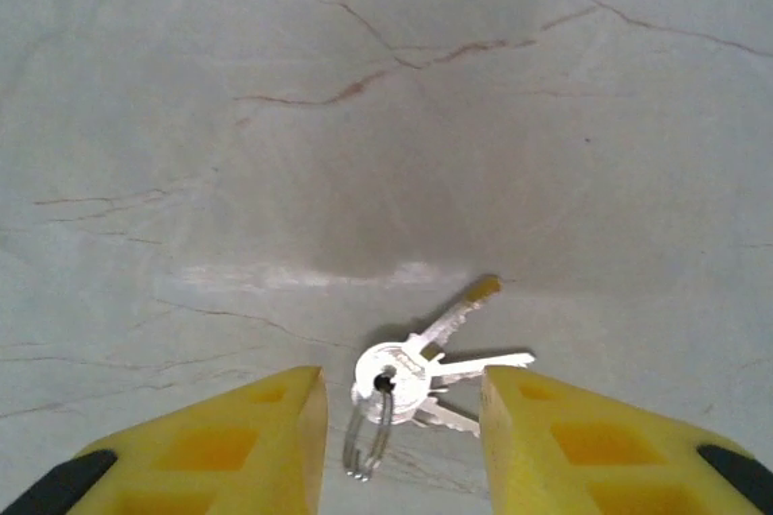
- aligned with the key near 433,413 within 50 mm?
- Yes
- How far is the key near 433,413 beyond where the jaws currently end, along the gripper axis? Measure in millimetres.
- 21 mm
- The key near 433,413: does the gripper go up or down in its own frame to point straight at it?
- Down
